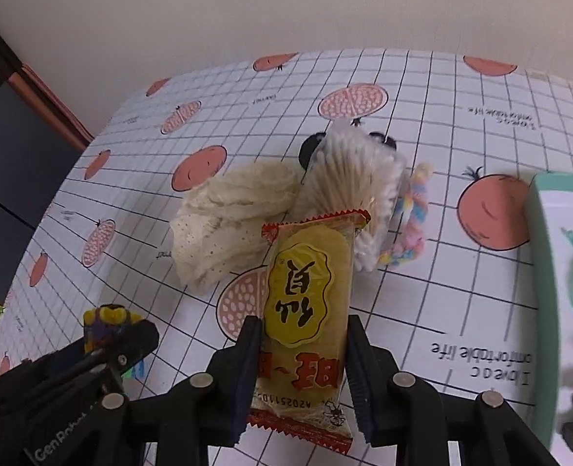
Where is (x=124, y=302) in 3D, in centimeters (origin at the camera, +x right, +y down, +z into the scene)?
(-16.2, 6.8, 26.1)

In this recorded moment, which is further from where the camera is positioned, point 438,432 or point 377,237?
point 377,237

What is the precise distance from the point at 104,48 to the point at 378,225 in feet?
2.876

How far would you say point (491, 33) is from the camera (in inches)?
9.63

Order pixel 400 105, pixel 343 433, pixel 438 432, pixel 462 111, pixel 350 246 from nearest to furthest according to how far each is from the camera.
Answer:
1. pixel 438 432
2. pixel 343 433
3. pixel 350 246
4. pixel 462 111
5. pixel 400 105

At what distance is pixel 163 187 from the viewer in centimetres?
32.6

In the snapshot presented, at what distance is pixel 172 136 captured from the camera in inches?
15.10

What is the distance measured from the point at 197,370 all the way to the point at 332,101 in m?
0.283

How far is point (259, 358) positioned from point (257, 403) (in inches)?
0.76

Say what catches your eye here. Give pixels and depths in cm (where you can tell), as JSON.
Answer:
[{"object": "cream lace cloth", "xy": [224, 219]}, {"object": "green-rimmed tray", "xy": [541, 292], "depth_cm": 12.9}, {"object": "yellow snack packet", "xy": [307, 297], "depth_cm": 11.4}]

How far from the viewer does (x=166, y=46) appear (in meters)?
0.522

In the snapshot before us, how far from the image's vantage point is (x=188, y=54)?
513 mm

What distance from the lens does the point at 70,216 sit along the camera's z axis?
409 millimetres

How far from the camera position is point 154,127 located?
42.9 cm

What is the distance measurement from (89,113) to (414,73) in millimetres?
1318

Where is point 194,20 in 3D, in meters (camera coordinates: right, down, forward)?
(-0.178, -0.404, 0.444)

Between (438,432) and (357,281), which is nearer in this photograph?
(438,432)

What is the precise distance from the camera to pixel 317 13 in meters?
0.345
